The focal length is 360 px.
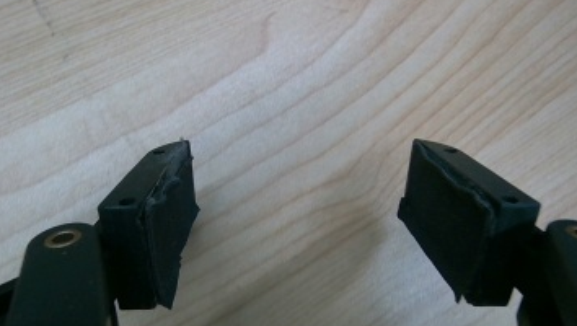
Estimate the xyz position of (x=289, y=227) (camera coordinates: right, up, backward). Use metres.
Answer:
(0.000, -0.021, -0.114)

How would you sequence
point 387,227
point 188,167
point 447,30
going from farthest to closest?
point 447,30
point 387,227
point 188,167

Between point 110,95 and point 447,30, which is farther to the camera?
point 447,30

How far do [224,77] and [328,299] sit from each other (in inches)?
3.29

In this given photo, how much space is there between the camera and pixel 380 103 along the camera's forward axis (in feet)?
0.437

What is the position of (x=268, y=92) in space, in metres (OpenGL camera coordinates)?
(-0.007, 0.026, -0.128)

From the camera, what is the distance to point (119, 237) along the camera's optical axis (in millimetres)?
68

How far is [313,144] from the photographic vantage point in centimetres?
12.4

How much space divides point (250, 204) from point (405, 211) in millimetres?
50

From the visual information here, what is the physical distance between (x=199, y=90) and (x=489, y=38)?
0.120m

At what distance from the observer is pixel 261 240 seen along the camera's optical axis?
0.366ft

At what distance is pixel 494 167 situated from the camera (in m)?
0.131

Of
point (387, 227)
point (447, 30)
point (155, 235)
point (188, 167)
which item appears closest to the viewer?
point (155, 235)

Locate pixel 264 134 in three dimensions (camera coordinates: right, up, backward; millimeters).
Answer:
(-8, 10, -123)

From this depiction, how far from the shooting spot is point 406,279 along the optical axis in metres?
0.114

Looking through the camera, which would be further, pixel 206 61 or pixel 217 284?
pixel 206 61

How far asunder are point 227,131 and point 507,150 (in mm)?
104

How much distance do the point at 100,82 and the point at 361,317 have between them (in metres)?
0.116

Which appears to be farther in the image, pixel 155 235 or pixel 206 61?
pixel 206 61

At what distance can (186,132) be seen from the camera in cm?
11.9

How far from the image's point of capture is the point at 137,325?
0.099m

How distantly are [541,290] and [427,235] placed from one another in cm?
2.9

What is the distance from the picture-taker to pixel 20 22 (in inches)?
4.88
